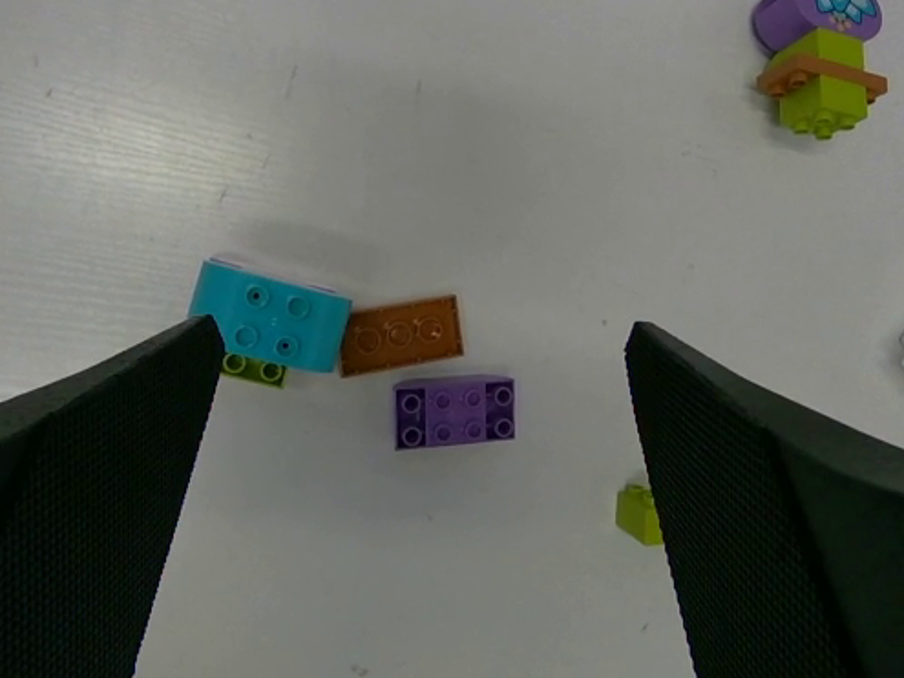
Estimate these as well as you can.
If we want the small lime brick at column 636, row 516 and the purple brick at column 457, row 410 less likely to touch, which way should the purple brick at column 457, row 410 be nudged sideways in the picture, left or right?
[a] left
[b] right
a
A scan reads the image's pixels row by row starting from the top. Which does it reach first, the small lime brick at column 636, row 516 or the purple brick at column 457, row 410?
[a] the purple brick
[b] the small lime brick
a
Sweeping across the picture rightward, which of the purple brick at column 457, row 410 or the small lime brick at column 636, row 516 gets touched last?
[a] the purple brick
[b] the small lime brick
b
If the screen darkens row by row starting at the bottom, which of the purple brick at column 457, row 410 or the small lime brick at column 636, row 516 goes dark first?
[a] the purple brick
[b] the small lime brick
b
